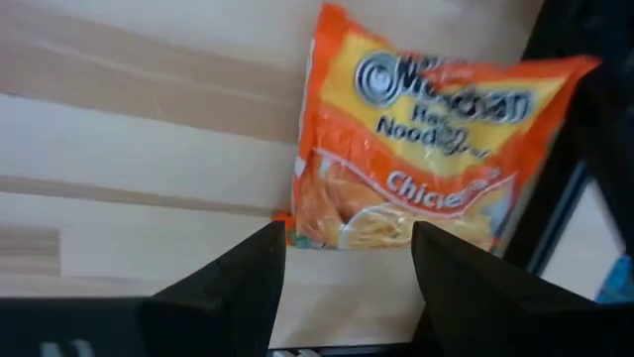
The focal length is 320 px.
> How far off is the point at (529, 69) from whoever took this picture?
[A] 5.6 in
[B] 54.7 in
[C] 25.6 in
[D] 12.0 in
A
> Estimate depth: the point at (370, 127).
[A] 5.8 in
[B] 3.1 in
A
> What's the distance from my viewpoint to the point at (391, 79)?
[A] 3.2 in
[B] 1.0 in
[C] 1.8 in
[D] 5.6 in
D
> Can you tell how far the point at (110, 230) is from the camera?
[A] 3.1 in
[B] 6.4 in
B
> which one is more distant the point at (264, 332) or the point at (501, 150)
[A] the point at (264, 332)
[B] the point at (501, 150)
B
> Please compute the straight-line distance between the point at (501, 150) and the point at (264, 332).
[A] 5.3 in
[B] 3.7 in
A
